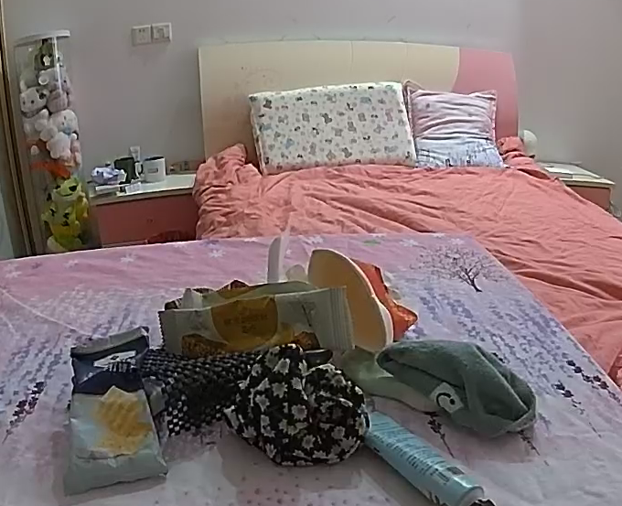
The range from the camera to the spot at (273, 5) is 2.37 m.
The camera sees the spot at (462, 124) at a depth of 2.46 m.
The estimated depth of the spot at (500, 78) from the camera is 2.57 m.
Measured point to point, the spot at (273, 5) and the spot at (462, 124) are 0.99 m apart.
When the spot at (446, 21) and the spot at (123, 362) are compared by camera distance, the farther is the spot at (446, 21).
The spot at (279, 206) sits 1.79 m from the camera.
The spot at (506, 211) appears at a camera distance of 1.81 m.
